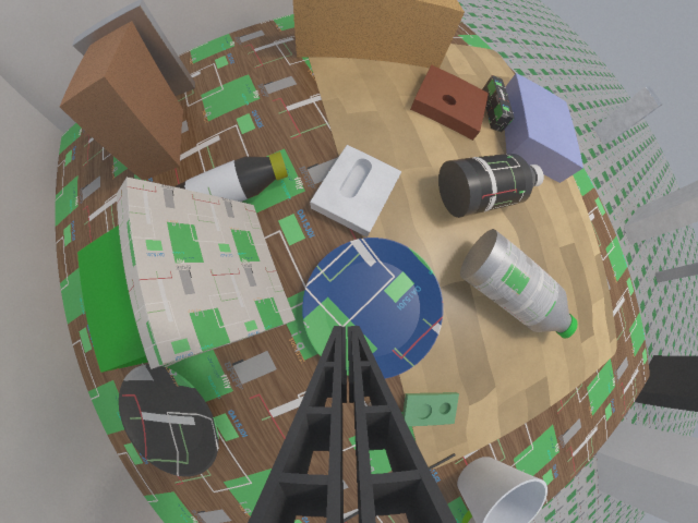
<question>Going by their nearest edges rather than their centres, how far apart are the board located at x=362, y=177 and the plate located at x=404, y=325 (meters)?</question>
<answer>0.004</answer>
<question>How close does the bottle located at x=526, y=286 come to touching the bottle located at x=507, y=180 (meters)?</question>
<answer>0.022</answer>
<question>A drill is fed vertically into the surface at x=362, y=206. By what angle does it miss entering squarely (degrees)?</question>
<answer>0</answer>
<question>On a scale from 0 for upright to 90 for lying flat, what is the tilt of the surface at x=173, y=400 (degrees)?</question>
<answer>90</answer>
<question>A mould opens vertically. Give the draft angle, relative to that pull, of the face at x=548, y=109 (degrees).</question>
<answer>90</answer>
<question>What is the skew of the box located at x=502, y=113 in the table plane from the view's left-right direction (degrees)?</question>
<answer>84</answer>
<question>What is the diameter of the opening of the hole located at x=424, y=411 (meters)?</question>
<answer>0.018</answer>
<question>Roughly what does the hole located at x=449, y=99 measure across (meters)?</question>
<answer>0.021</answer>
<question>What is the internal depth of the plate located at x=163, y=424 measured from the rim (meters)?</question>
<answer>0.016</answer>
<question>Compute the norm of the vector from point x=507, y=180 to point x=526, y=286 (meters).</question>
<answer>0.115</answer>
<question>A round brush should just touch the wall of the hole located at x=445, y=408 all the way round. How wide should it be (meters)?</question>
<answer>0.014</answer>
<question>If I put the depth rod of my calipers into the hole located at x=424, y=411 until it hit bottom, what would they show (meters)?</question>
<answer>0.005</answer>
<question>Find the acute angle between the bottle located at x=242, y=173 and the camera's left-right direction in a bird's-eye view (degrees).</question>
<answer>21</answer>
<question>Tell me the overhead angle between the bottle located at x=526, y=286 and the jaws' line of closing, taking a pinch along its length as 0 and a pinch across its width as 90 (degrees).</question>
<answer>34</answer>
